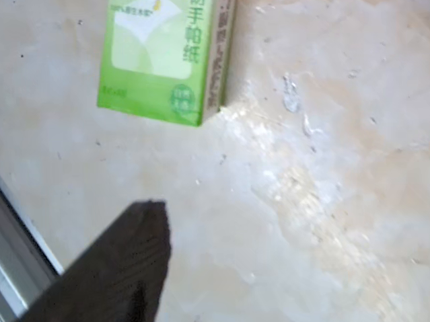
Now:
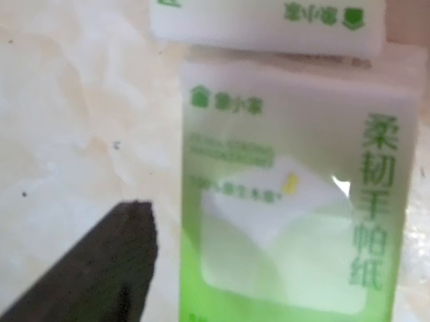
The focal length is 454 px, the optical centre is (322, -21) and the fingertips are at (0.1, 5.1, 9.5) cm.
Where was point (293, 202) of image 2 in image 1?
[158, 15]
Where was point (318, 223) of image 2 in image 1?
[168, 26]
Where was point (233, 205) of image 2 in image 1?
[129, 19]
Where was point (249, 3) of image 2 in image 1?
out of view
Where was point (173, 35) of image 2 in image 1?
out of view
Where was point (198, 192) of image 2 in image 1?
[113, 13]
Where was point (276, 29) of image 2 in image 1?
out of view
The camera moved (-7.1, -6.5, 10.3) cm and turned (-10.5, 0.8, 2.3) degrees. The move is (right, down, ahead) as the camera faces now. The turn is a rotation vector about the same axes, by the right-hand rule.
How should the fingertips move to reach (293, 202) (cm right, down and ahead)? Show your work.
Match in image 1: (158, 15)
Lens distortion: small
Without the rotation = (158, 15) rotated by (10.5, -0.8, -2.3) degrees = (151, -62)
Disparity in y = -62 - 202 = -264 px
Pixels from centre = -62 - (-21) = -41 px
Depth = (focal length · move down - pixels from centre · move ahead) / disparity = (454 · (-6.5) - (-41) · 10.3) / (-264) = (-2951 - (-422.3)) / (-264) = -2528.7 / (-264) = 9.6 cm
Right of the camera ≈ -0.6 cm
Down from the camera ≈ 4.4 cm
Offset = (right, down, depth) - fingertips = (-0.6, 4.4, 9.6) - (0.1, 5.1, 9.5) = (-0.7, -0.7, 0.1) cm
Between the fingers? yes
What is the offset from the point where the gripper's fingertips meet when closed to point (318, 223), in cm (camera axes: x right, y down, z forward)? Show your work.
Match in image 1: (168, 26)
Lens distortion: small
Without the rotation = (168, 26) rotated by (10.5, -0.8, -2.3) degrees = (162, -51)
Disparity in y = -51 - 223 = -274 px
Pixels from centre = -51 - (-21) = -30 px
Depth = (focal length · move down - pixels from centre · move ahead) / disparity = (454 · (-6.5) - (-30) · 10.3) / (-274) = (-2951 - (-309)) / (-274) = -2642 / (-274) = 9.6 cm
Right of the camera ≈ -0.1 cm
Down from the camera ≈ 4.8 cm
Offset = (right, down, depth) - fingertips = (-0.1, 4.8, 9.6) - (0.1, 5.1, 9.5) = (-0.2, -0.3, 0.1) cm
Between the fingers? yes
